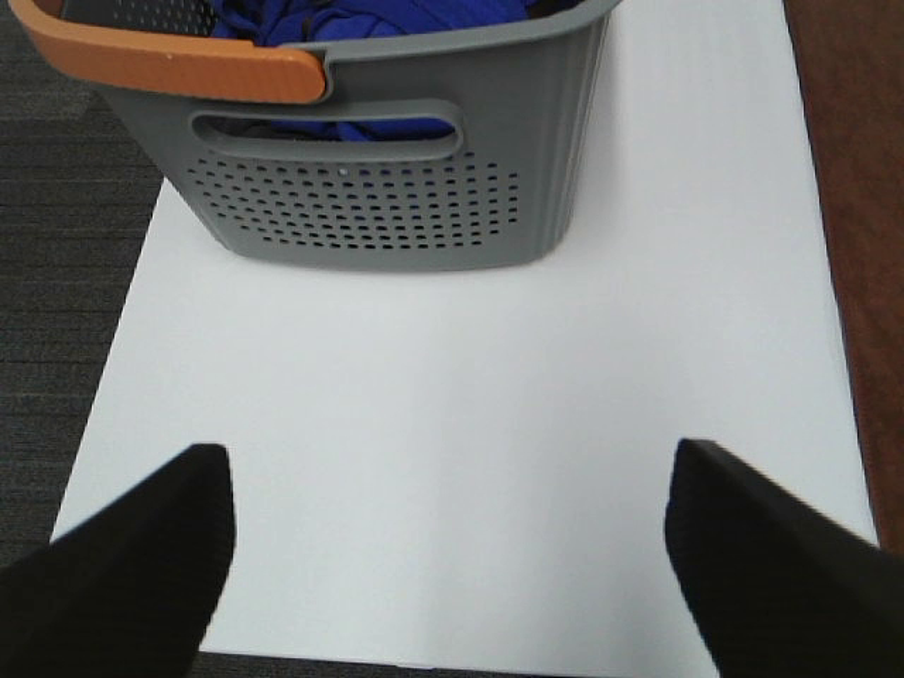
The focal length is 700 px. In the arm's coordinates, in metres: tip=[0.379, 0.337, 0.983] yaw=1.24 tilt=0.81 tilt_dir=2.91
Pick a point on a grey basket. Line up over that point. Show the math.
Grey basket: pixel (383, 198)
Going straight down, the gripper lands at: (491, 589)
Gap right in the picture ≈ -0.048 m
Gap up in the picture ≈ 0.178 m
Picture right, in the arm's axes = (cos(yaw), sin(yaw)) = (cos(1.24), sin(1.24)) = (0.325, 0.946)
Picture up, in the arm's axes = (-sin(yaw), cos(yaw)) = (-0.946, 0.325)
Move = gap right × picture right + gap up × picture up = -0.048 × (0.325, 0.946) + 0.178 × (-0.946, 0.325) = (-0.184, 0.012) m
Goal = tip + move = (0.379, 0.337) + (-0.184, 0.012) = (0.195, 0.349) m
Distance to move = √((-0.184)² + 0.012²) = 0.184 m
Lined up to begin with (within 0.02 m)? 0.184 ≥ 0.02, so no
